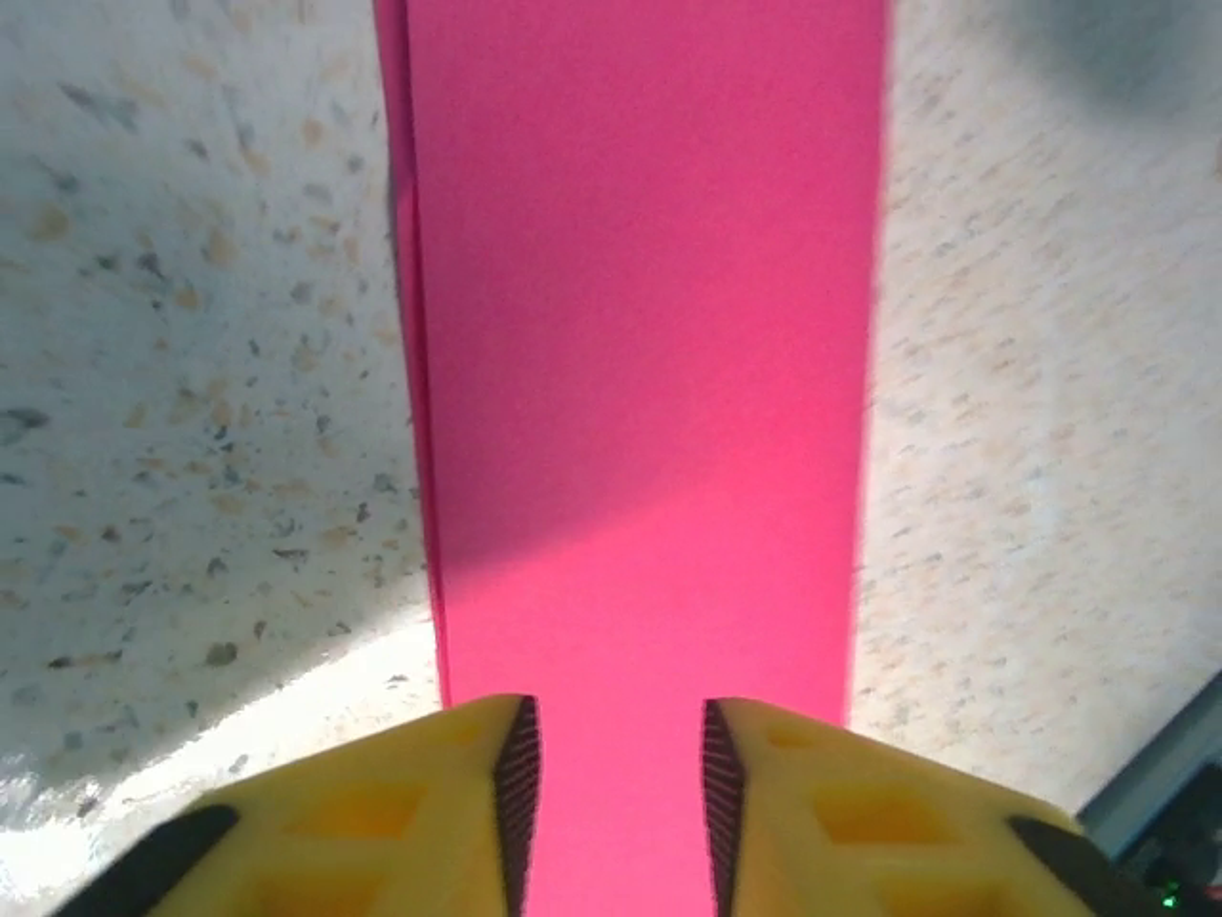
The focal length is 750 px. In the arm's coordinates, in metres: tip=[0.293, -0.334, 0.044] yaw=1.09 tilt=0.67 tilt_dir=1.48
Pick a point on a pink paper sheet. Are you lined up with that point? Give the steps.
Pink paper sheet: at (642, 205)
Spot straight below the gripper: (499, 630)
Gap right in the picture: about 0.028 m
Gap up in the picture: about 0.067 m
Picture right, in the arm's axes = (cos(yaw), sin(yaw)) = (cos(1.09), sin(1.09)) = (0.462, 0.887)
Picture up, in the arm's axes = (-sin(yaw), cos(yaw)) = (-0.887, 0.462)
Move = gap right * picture right + gap up * picture up = 0.028 * (0.462, 0.887) + 0.067 * (-0.887, 0.462) = (-0.046, 0.056) m
New position = tip + move = (0.293, -0.334) + (-0.046, 0.056) = (0.247, -0.278) m
Distance to move = sqrt((-0.046)^2 + 0.056^2) = 0.072 m
Lined up (within 0.02 m)? 0.072 >= 0.02, so no
